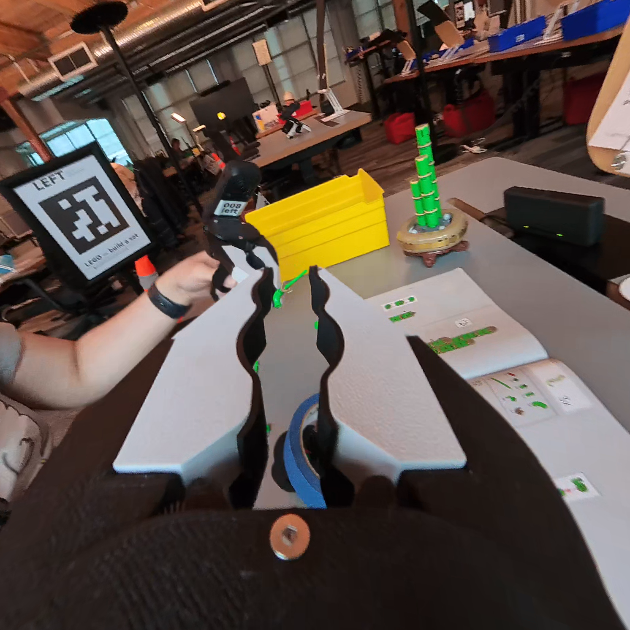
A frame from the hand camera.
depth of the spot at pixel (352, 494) 268 millimeters
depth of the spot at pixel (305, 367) 436 millimeters
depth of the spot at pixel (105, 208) 874 millimeters
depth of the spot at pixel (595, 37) 1571 millimeters
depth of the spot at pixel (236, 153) 2116 millimeters
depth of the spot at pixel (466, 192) 696 millimeters
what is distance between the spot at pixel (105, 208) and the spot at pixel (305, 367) 790 millimeters
